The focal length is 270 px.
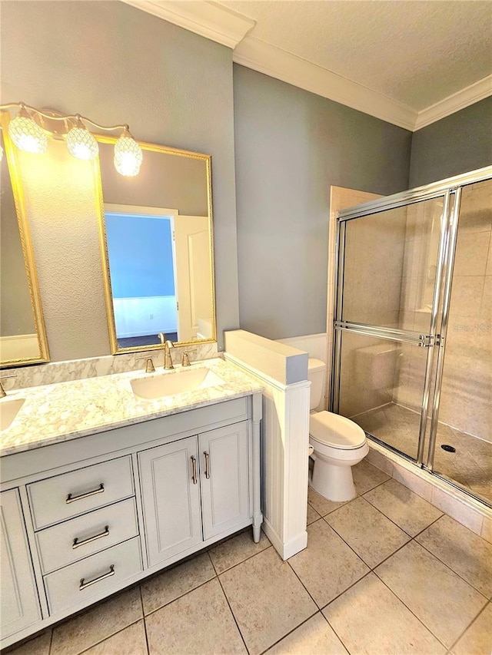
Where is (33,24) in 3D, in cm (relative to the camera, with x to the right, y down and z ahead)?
(-86, -122, 111)

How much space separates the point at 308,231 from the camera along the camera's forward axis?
200cm

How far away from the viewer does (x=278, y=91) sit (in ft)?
5.71

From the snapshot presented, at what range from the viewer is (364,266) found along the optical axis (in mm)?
2248

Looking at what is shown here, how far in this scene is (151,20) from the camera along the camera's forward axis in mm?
1284

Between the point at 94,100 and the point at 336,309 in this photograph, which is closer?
the point at 94,100

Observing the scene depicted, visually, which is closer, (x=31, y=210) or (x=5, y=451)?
(x=5, y=451)

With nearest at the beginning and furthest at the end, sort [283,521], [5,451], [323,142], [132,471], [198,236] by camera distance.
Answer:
[5,451]
[132,471]
[283,521]
[198,236]
[323,142]

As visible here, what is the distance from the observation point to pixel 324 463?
171 cm

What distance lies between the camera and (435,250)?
1973mm

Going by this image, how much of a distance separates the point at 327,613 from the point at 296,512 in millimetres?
350

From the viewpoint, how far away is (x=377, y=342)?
2240mm

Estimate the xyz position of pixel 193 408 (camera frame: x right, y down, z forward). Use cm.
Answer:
(-21, 33, 110)

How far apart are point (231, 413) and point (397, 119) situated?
2.62 m

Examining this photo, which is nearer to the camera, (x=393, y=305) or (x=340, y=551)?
(x=340, y=551)

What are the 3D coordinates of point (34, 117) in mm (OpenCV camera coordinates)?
(-881, -877, 1145)

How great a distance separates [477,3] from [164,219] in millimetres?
1860

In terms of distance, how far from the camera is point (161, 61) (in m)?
1.33

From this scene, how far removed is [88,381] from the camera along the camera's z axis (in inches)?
52.7

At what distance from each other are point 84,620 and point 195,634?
0.46 metres

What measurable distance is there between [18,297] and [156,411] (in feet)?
2.70

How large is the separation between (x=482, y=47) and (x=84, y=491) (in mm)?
2996

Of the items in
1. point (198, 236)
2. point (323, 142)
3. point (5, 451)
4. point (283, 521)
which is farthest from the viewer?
point (323, 142)
